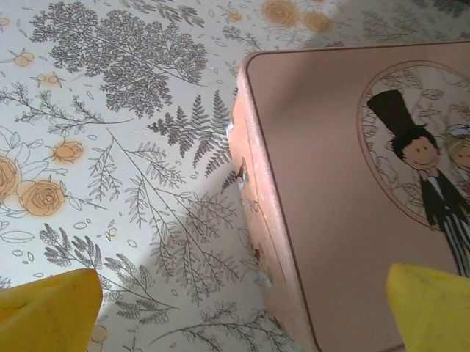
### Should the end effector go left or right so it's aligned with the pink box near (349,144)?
For the pink box, it's right.

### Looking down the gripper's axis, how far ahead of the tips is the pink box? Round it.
9 cm or so.

